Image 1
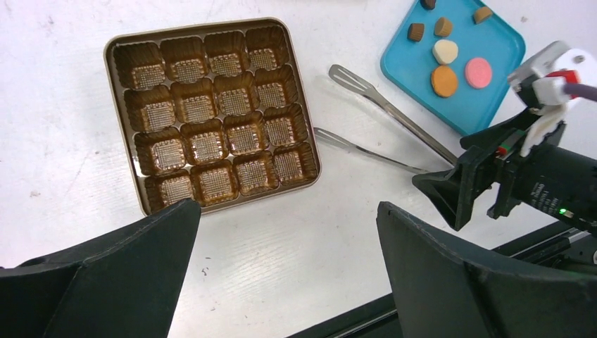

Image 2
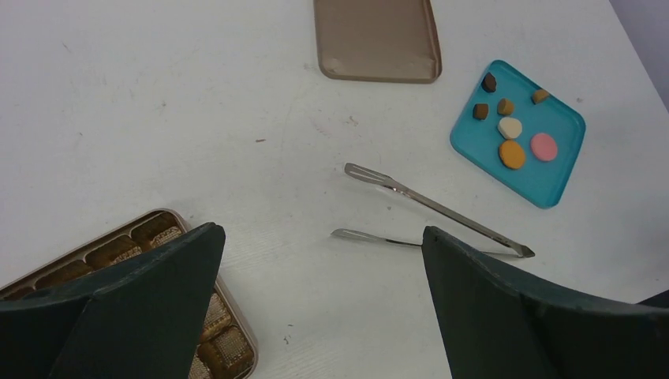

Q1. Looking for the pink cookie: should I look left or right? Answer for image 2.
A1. Right

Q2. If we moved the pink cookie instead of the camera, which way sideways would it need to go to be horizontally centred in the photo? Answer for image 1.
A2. Left

